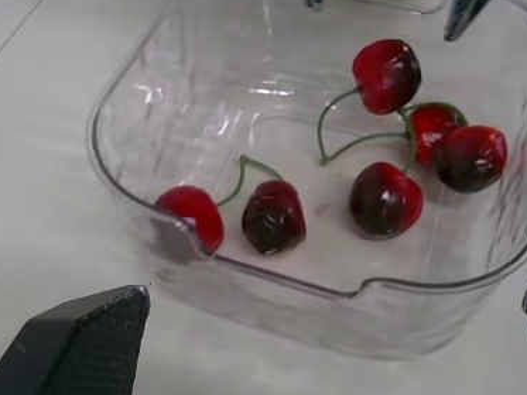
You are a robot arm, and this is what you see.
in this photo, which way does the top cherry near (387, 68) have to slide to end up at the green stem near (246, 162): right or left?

left

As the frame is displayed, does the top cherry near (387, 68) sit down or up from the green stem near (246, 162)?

up

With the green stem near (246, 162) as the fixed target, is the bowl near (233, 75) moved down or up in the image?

down

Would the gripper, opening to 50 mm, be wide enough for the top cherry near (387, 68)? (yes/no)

yes

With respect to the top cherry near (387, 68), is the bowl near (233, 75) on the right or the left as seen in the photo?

left

